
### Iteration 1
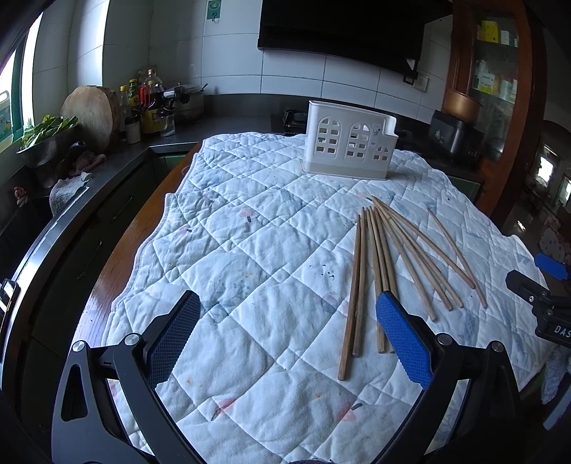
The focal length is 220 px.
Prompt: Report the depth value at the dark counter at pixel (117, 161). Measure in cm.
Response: approx. 52.6 cm

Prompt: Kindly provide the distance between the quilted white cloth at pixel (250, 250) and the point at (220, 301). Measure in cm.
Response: approx. 7.6 cm

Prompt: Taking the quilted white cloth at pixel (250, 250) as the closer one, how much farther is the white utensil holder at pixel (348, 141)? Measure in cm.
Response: approx. 13.8 cm


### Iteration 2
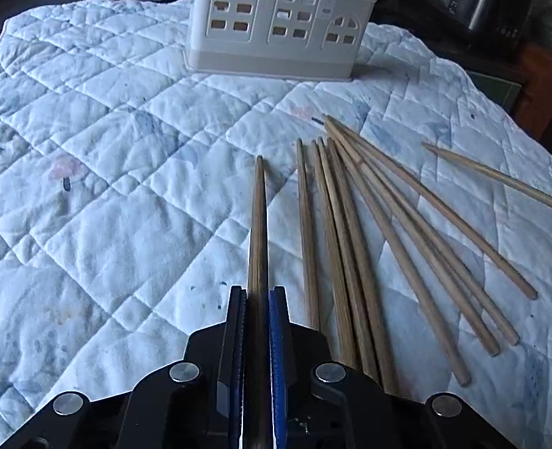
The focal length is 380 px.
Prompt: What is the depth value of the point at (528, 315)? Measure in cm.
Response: approx. 22.1 cm


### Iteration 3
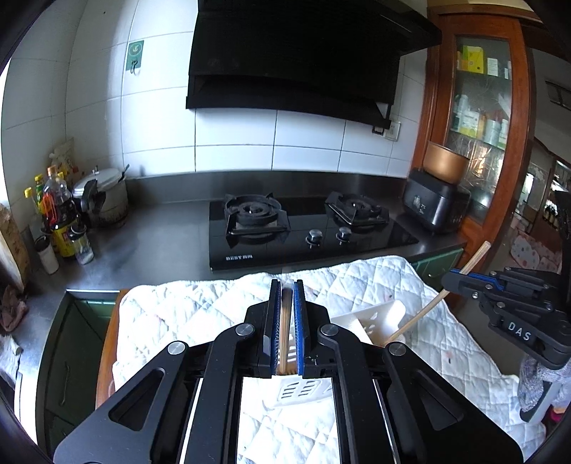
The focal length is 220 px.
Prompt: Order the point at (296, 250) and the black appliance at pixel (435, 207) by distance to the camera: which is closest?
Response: the point at (296, 250)

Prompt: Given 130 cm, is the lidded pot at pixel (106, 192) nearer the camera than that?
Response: yes

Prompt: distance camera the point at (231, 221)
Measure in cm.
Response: approx. 66.8 cm

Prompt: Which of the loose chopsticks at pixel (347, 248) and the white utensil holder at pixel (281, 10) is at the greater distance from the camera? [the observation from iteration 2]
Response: the white utensil holder

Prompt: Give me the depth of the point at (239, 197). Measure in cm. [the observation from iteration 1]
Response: approx. 34.9 cm

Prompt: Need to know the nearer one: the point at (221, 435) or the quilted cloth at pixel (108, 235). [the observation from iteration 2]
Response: the point at (221, 435)

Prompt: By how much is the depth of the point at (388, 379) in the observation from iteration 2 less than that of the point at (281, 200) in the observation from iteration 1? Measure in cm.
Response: 17.4 cm

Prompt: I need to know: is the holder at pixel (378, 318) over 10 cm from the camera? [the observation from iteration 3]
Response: yes

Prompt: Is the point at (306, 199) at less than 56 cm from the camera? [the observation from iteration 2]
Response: yes

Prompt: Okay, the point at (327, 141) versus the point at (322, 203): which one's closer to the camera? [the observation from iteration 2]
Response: the point at (322, 203)

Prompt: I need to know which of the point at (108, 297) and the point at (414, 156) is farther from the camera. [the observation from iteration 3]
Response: the point at (414, 156)

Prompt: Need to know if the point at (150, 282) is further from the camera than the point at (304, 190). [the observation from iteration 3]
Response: no

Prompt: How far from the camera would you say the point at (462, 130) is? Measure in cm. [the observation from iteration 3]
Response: approx. 80.9 cm

